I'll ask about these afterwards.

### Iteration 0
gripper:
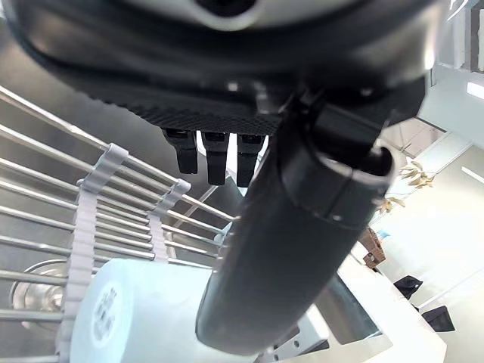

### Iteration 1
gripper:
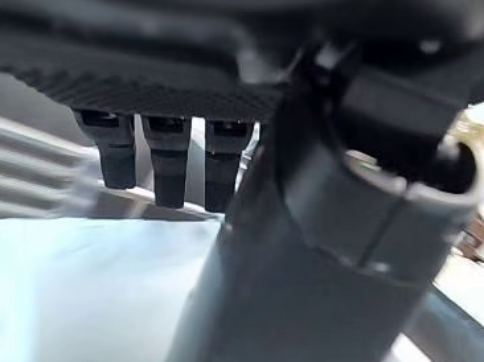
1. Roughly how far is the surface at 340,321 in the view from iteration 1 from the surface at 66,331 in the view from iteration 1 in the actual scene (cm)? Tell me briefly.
approx 8.9 centimetres
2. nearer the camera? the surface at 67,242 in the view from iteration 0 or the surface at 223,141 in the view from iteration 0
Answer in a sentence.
That would be the surface at 223,141 in the view from iteration 0.
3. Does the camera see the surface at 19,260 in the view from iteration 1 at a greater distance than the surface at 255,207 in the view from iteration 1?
Yes.
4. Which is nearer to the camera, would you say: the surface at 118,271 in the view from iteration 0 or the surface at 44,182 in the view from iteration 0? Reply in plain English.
The surface at 118,271 in the view from iteration 0, I think.
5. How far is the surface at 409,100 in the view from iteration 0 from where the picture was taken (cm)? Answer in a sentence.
The camera is 5.3 centimetres from the surface at 409,100 in the view from iteration 0.
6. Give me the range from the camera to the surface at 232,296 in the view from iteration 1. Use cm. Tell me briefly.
6.3 centimetres or so.
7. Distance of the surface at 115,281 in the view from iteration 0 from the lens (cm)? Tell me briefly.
Around 15.2 centimetres.
